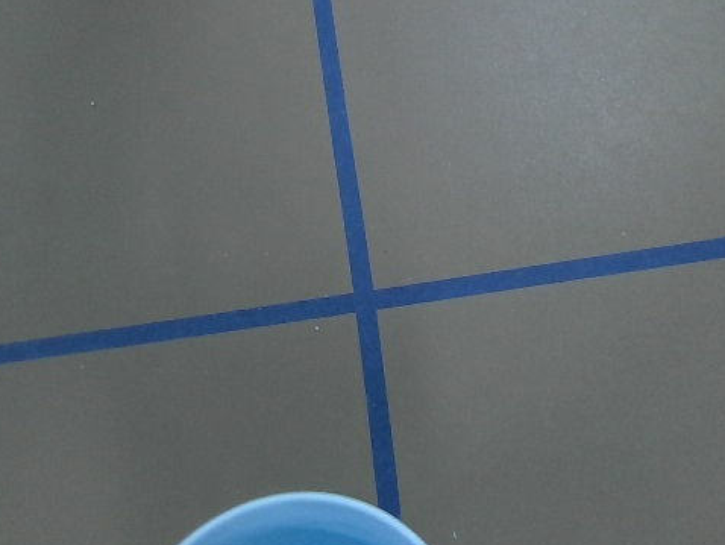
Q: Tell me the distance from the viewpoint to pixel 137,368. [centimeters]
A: About 35 centimeters.
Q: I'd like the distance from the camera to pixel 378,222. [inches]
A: About 14 inches.
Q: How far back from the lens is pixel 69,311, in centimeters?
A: About 36 centimeters.
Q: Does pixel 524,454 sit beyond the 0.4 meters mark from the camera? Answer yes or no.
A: No.
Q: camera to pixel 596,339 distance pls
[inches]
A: About 13 inches.
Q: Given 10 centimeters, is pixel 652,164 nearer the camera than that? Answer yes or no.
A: No.
